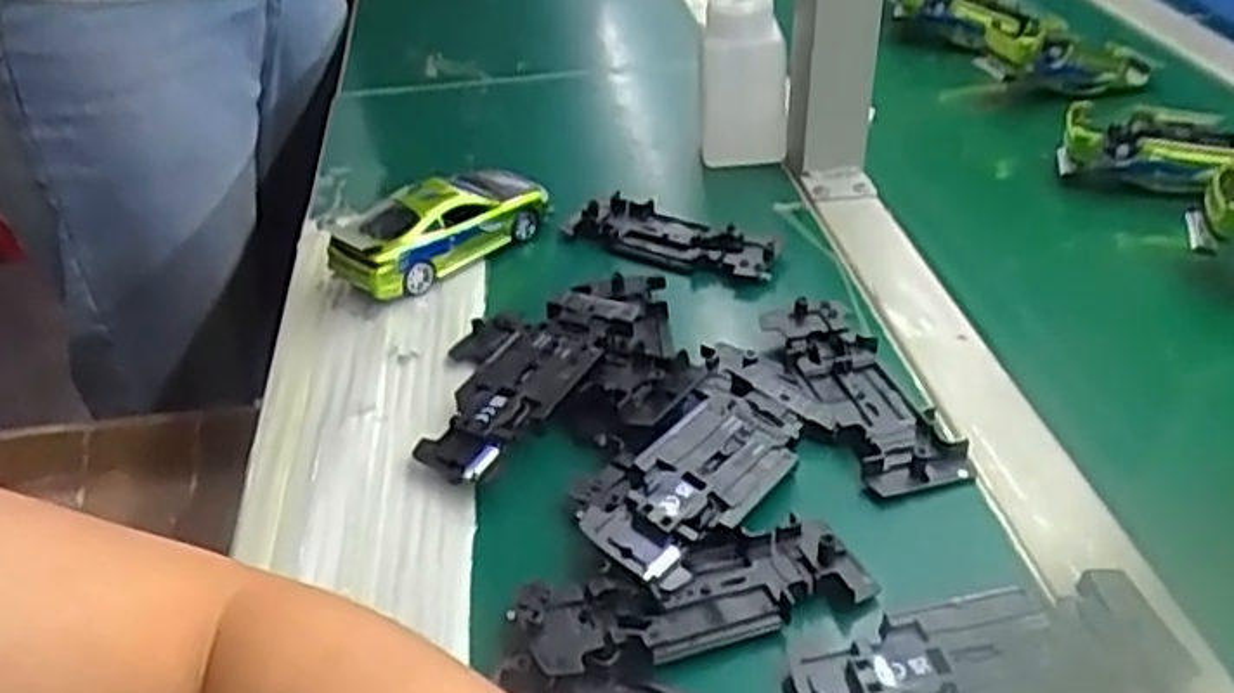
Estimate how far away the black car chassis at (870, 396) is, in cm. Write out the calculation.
Edge pixels: (778, 309), (937, 488)
True size ~ 10.7 cm
Apparent size = sqrt((937 - 778)**2 + (488 - 309)**2) = 239 px
Focal length ~ 1050 px
Depth = focal length * true size / apparent size = 1050 * 10.7 / 239 = 47.0 cm
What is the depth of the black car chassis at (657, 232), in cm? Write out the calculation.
Edge pixels: (576, 213), (772, 275)
True size ~ 11.6 cm
Apparent size = sqrt((772 - 576)**2 + (275 - 213)**2) = 206 px
Depth = focal length * true size / apparent size = 1050 * 11.6 / 206 = 59.1 cm
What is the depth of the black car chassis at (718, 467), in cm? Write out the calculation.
Edge pixels: (776, 378), (613, 561)
True size ~ 10.1 cm
Apparent size = sqrt((776 - 613)**2 + (561 - 378)**2) = 245 px
Depth = focal length * true size / apparent size = 1050 * 10.1 / 245 = 43.3 cm
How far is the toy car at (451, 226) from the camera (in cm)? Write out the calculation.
Edge pixels: (339, 277), (532, 180)
True size ~ 12.1 cm
Apparent size = sqrt((532 - 339)**2 + (277 - 180)**2) = 216 px
Depth = focal length * true size / apparent size = 1050 * 12.1 / 216 = 58.8 cm
